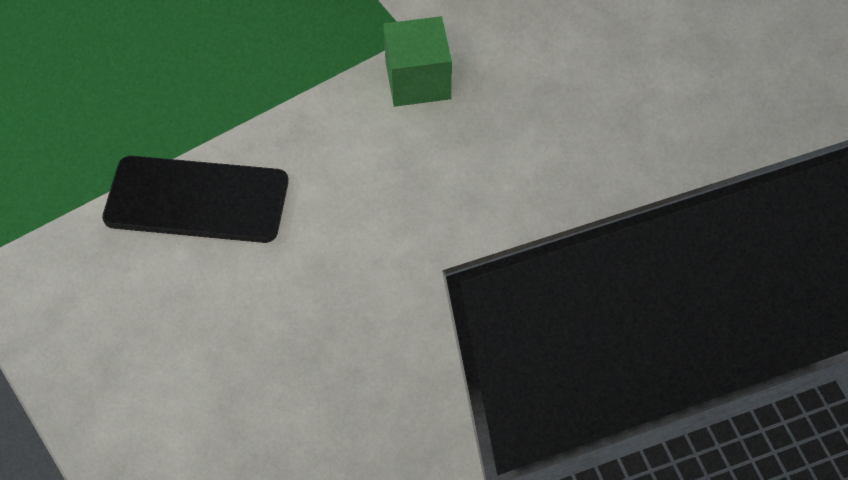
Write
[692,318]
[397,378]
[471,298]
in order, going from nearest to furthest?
[471,298] < [692,318] < [397,378]

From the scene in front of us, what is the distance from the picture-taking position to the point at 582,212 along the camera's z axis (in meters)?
1.028

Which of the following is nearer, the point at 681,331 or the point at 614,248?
the point at 614,248

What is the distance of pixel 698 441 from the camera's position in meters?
0.904

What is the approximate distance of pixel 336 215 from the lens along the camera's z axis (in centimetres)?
102.9

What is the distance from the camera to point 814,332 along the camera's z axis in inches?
35.95

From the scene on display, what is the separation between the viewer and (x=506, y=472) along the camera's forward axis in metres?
0.885

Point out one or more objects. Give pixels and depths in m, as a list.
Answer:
- cube (418,61): 1.049 m

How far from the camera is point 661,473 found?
0.891m

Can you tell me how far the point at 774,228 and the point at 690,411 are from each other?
161mm

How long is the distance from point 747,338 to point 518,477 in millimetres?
204

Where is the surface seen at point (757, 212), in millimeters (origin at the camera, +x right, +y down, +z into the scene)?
(239, -20, 842)

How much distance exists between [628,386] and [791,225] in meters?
0.168

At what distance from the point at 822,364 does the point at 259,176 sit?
500mm

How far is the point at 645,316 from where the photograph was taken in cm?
85.5

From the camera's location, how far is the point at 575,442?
0.891m

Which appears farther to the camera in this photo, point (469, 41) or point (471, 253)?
point (469, 41)

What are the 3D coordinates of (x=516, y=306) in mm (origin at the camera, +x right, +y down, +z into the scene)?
(64, 46, 816)
